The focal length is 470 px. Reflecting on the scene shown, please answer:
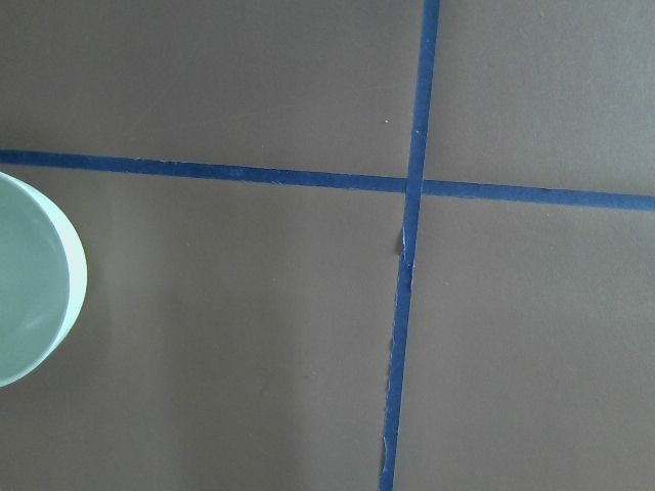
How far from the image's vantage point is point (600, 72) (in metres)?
0.307

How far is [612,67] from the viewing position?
12.07 inches

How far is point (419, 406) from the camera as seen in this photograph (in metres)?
0.332

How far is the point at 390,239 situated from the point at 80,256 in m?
0.203

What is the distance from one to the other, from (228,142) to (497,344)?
230 millimetres

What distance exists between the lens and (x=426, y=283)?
1.062 feet

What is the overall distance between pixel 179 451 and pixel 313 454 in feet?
0.316

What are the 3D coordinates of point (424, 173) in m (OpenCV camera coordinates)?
(0.064, -0.047, 0.317)

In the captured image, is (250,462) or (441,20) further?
(250,462)

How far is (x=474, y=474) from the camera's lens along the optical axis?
33.5 cm

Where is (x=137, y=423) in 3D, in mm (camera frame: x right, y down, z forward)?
(-137, 129, 339)

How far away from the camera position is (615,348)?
32.4cm

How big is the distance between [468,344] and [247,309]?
6.09 inches

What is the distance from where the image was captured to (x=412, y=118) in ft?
1.028

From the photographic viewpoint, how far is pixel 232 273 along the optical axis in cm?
32.7

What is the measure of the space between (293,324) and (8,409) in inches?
8.55

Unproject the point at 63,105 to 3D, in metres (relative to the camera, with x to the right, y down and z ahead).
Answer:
(-0.180, -0.094, 0.320)

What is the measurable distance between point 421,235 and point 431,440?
0.476 ft

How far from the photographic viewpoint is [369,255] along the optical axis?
32.3 cm

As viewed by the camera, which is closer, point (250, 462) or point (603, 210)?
point (603, 210)
